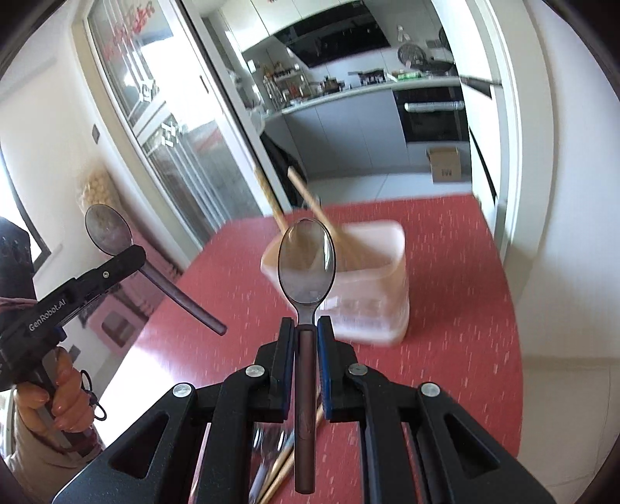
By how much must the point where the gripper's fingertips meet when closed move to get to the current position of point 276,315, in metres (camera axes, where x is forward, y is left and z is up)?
(0.263, 0.044, -0.048)

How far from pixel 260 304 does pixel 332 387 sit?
366 mm

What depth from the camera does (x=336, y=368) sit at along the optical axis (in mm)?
81

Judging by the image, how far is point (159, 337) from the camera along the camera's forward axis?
463mm

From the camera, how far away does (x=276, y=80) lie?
6.470ft

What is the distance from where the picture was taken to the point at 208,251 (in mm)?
676

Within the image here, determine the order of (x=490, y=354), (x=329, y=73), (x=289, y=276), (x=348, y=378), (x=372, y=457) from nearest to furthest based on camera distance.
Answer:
(x=372, y=457)
(x=348, y=378)
(x=289, y=276)
(x=490, y=354)
(x=329, y=73)

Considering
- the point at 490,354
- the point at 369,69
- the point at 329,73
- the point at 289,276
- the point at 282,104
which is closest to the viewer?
the point at 289,276

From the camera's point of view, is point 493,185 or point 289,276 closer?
point 289,276

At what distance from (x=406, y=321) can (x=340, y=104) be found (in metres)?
1.95

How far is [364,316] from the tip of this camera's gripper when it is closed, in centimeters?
14.7

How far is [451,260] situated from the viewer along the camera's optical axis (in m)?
0.33

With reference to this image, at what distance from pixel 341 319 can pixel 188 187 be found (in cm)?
89.8

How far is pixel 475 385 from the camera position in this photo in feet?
0.63

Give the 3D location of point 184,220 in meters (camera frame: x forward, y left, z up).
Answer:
(1.127, 0.618, 0.235)

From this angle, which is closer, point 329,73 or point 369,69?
point 369,69

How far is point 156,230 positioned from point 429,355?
1.52m

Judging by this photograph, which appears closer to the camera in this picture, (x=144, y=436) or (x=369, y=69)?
(x=144, y=436)

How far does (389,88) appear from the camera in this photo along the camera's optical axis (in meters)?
1.33

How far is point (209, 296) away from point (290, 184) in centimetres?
67.0

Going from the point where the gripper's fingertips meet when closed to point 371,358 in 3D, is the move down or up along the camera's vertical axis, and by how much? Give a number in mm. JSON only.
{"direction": "down", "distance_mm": 81}

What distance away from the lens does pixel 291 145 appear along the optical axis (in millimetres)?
2121

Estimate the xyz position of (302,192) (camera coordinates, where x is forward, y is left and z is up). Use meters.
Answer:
(0.284, 0.001, 0.090)

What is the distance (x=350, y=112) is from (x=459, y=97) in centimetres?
90.7

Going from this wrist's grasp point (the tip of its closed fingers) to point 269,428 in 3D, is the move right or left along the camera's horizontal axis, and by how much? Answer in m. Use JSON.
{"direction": "left", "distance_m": 0.041}

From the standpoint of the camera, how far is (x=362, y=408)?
0.07 meters

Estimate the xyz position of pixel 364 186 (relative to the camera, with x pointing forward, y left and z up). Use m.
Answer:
(1.884, -0.519, 0.664)
